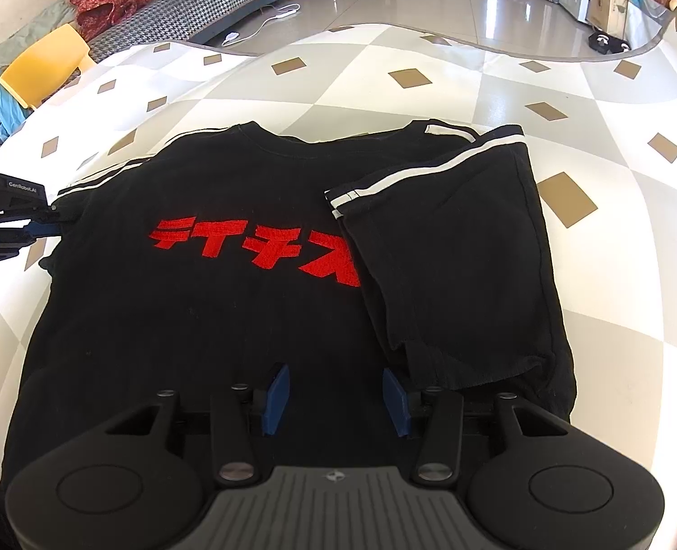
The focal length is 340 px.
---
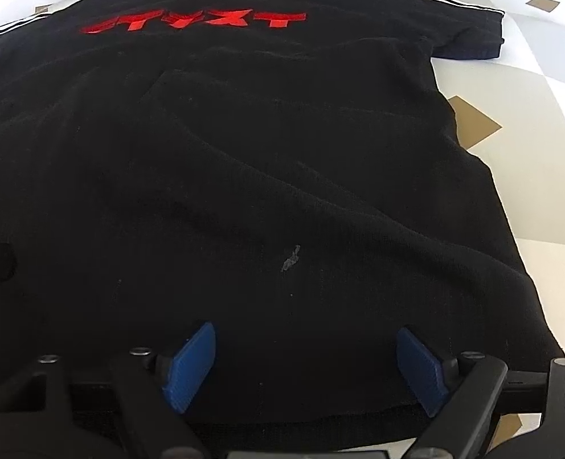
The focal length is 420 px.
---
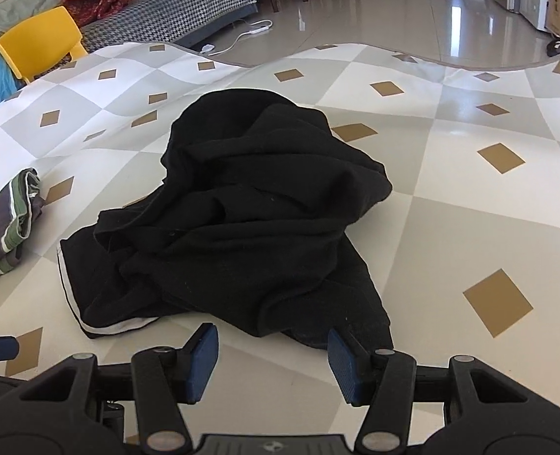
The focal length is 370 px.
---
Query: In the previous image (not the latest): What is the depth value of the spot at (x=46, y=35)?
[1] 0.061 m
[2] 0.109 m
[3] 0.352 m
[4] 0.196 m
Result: [3] 0.352 m
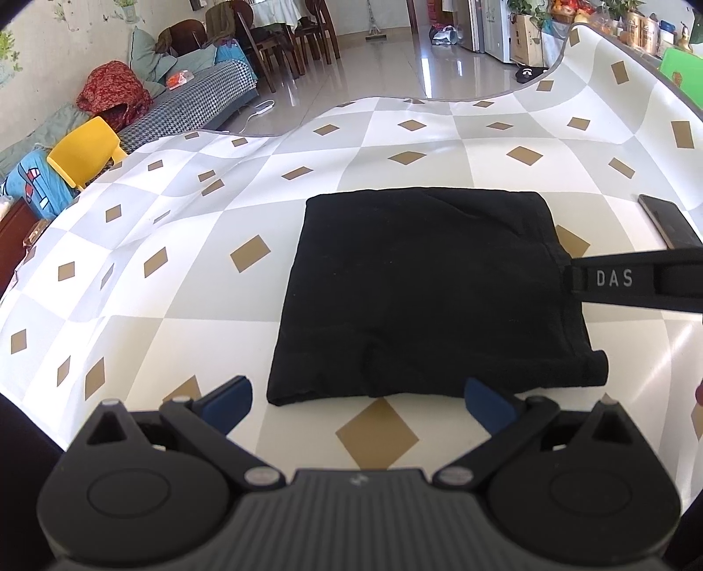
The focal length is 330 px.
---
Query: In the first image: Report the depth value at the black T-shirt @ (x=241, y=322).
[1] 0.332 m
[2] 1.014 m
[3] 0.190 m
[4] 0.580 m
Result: [3] 0.190 m
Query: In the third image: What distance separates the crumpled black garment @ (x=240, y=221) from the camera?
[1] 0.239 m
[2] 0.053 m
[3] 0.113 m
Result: [1] 0.239 m
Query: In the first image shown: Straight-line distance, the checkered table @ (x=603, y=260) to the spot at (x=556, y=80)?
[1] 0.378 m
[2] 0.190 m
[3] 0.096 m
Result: [1] 0.378 m
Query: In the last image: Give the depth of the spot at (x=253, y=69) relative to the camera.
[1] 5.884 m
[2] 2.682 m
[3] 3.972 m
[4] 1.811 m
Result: [4] 1.811 m
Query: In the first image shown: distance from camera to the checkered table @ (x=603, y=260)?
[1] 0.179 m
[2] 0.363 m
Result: [1] 0.179 m
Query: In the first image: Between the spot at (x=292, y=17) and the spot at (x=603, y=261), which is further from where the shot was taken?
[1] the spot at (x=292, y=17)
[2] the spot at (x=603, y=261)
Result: [1] the spot at (x=292, y=17)
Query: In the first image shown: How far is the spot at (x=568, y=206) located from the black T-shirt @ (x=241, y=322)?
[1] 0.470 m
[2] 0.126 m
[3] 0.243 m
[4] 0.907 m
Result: [3] 0.243 m
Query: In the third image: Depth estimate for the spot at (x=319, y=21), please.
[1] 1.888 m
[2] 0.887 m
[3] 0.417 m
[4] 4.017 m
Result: [1] 1.888 m
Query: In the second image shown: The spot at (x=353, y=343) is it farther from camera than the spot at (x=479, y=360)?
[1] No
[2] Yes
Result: [2] Yes
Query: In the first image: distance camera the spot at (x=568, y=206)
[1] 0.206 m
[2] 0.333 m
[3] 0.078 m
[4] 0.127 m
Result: [1] 0.206 m
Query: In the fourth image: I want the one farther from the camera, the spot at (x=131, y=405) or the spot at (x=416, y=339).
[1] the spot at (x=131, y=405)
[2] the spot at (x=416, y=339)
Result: [1] the spot at (x=131, y=405)
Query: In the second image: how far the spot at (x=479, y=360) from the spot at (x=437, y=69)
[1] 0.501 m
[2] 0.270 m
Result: [2] 0.270 m
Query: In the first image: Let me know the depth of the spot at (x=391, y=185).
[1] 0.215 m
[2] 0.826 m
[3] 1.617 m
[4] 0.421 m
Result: [1] 0.215 m
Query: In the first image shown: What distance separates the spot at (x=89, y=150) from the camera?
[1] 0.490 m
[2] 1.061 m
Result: [1] 0.490 m
